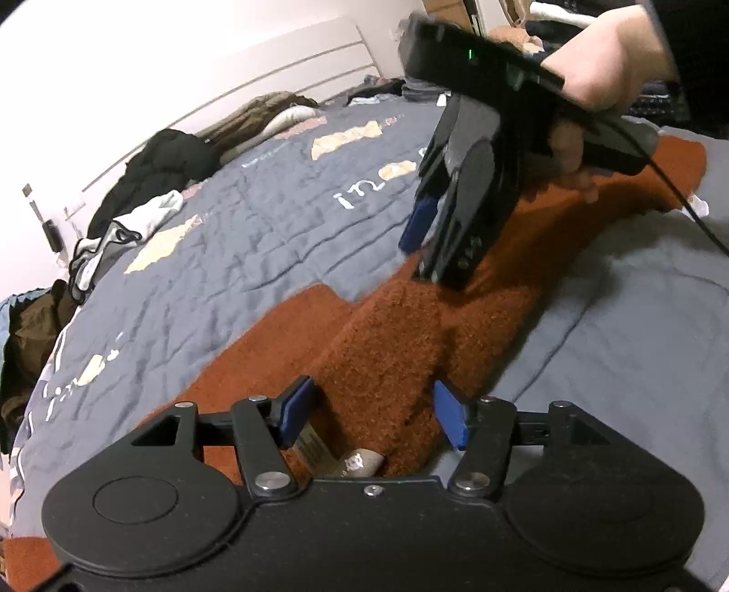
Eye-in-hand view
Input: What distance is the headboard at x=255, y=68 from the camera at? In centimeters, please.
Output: 135.8 cm.
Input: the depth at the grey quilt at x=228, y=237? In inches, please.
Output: 20.0 in.
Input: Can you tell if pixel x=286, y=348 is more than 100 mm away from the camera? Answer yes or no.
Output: Yes.
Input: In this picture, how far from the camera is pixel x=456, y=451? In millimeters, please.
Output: 151 mm.
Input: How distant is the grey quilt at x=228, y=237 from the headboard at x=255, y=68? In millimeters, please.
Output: 1407 mm.
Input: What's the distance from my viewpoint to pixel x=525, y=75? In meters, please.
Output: 0.117 m.
